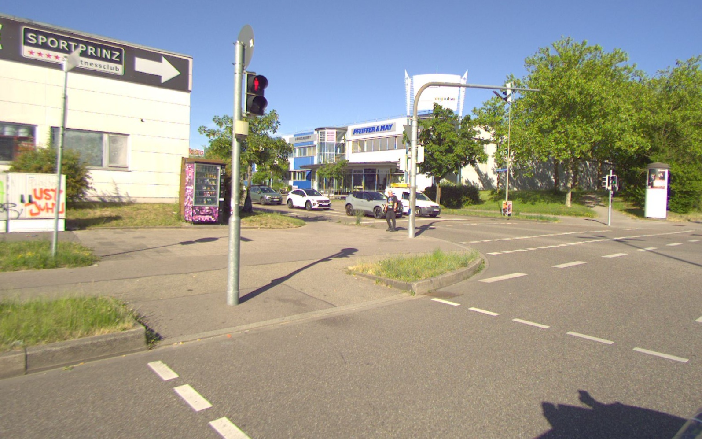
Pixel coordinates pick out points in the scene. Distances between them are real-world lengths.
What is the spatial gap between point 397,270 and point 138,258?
16.3 ft

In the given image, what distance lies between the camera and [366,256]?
10.2 m

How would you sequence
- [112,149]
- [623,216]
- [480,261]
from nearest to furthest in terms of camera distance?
[480,261], [112,149], [623,216]

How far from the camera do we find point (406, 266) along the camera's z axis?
810 centimetres

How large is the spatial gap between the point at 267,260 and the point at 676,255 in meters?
11.2

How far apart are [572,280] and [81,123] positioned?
16572 mm

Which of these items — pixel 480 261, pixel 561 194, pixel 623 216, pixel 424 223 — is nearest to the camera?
pixel 480 261

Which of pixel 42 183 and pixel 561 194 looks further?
pixel 561 194

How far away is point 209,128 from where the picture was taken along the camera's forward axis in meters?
17.5

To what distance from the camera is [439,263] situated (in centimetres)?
882

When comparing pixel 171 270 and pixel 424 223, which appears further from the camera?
pixel 424 223

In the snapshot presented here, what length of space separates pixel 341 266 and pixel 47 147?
1278cm

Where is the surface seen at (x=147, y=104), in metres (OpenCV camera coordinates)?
(-8.11, -4.41, 17.26)

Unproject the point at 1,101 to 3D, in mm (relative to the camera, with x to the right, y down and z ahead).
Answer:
(-11585, -3771, 14403)

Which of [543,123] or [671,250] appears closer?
[671,250]

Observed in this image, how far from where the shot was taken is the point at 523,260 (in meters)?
10.9

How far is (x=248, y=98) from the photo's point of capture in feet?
19.5

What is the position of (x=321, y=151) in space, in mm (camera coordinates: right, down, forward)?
(-4476, -9767, 64833)

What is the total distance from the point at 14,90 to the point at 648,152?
161ft

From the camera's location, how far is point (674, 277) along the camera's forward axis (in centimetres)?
867

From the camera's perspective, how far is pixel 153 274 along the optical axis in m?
7.27

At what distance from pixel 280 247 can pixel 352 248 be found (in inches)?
72.9

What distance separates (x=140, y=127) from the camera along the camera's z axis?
56.3 feet
